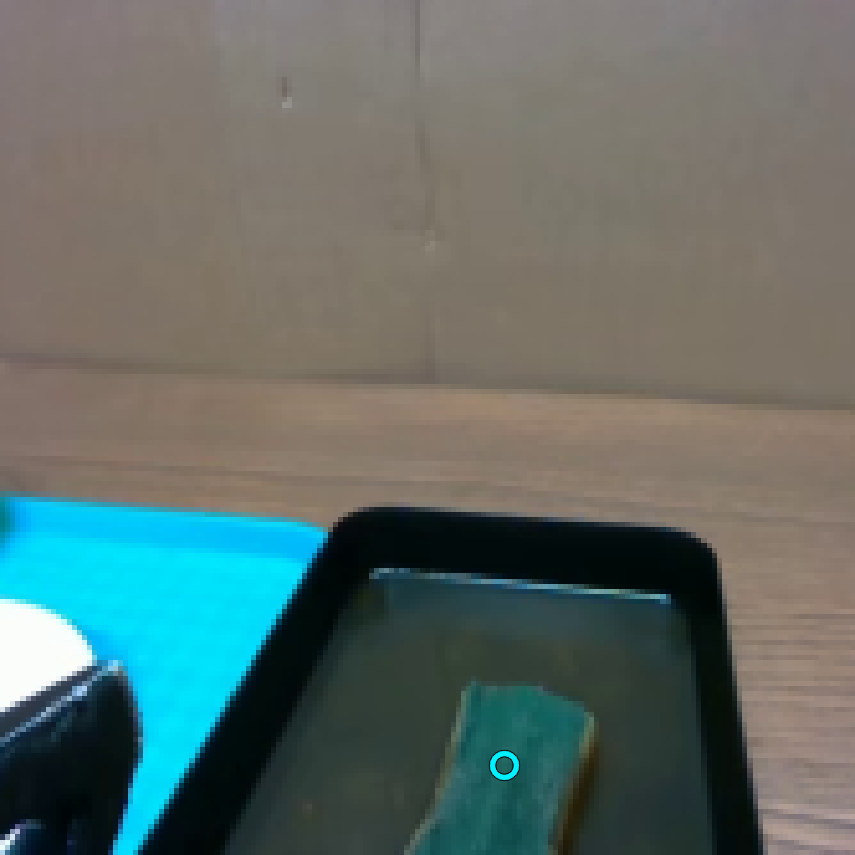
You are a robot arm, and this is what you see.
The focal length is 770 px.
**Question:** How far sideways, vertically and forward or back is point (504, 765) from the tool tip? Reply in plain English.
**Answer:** 0.0 in right, 6.0 in down and 4.9 in forward from the fingertips.

